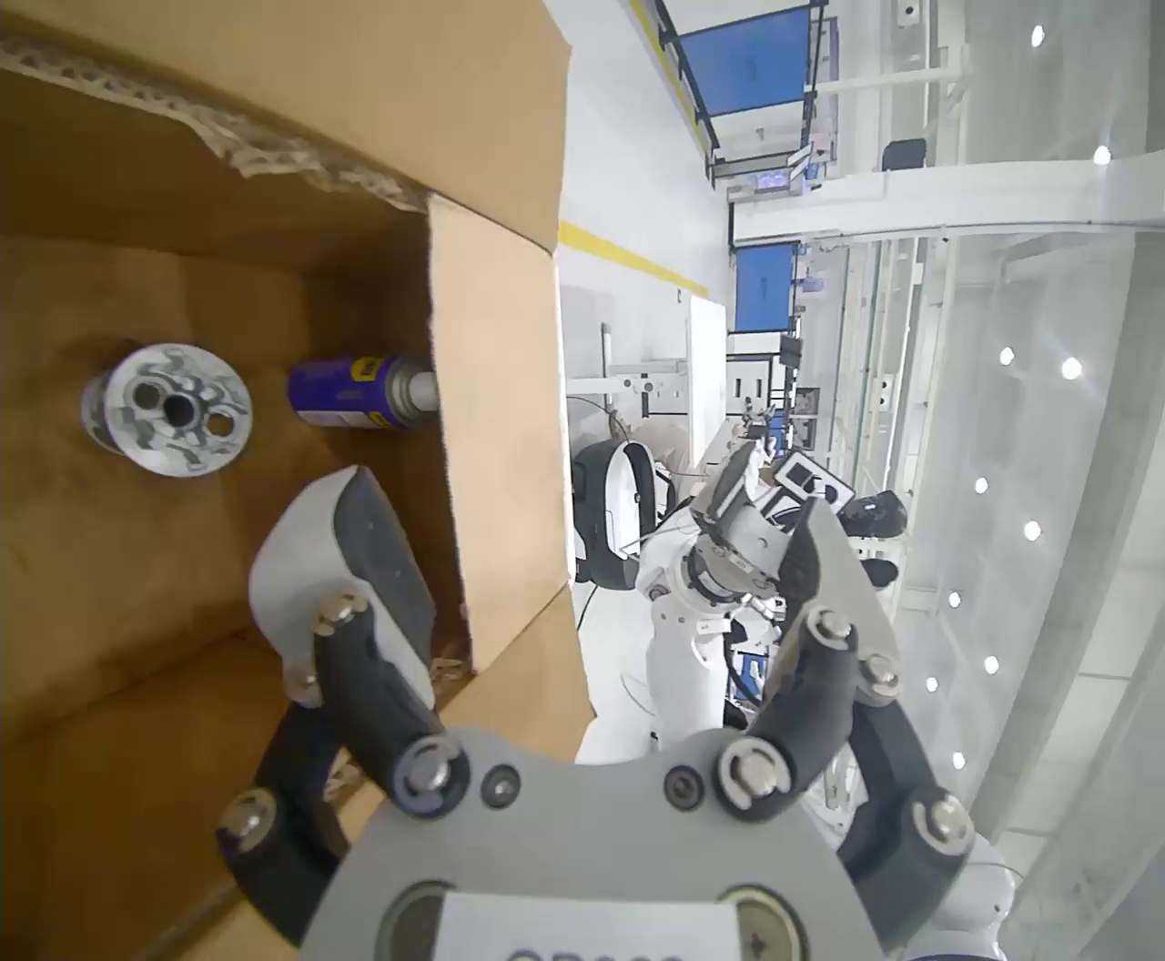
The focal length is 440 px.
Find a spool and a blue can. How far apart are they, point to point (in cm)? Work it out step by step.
Spool: at (167, 420), depth ≈ 18.7 cm
Blue can: at (354, 393), depth ≈ 24.6 cm
Gap across the image ≈ 6.0 cm
Depth gap = 24.6 − 18.7 = 5.9 cm
Distance = √(gap across the image² + depth gap²) = √(6.0² + 5.9²) = 8.4 cm
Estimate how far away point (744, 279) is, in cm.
664.6
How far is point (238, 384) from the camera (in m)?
0.21
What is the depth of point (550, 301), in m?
0.28
